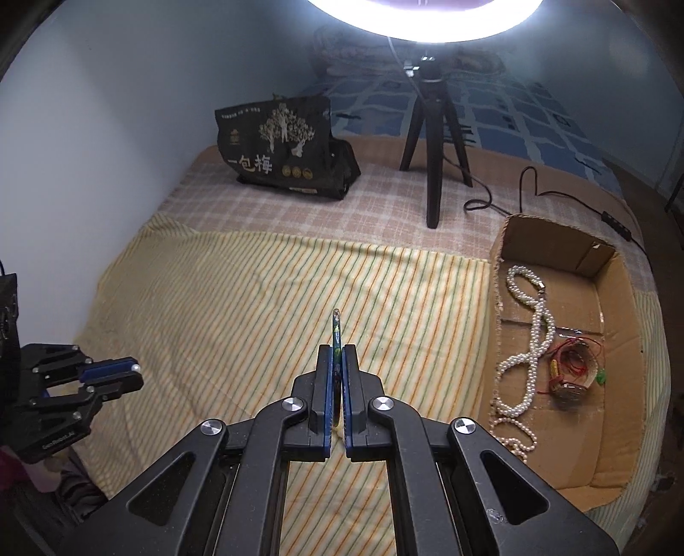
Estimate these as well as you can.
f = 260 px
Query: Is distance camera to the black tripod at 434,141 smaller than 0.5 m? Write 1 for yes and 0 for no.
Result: 1
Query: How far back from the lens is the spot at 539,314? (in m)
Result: 0.194 m
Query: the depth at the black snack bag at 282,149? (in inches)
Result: 12.9 in
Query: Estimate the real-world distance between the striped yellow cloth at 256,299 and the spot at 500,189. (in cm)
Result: 36.9 cm
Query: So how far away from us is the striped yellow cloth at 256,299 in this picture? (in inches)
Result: 11.5 in
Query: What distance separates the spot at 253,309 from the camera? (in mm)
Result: 285 mm
